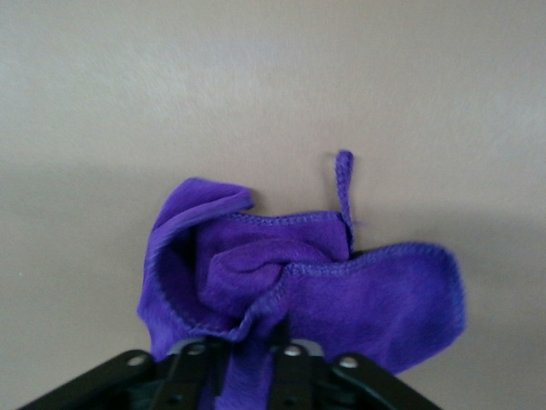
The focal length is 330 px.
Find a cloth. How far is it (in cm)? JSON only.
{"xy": [228, 272], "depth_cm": 14.7}
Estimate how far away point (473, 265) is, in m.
0.176
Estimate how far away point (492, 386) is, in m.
0.184
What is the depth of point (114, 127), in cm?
19.2
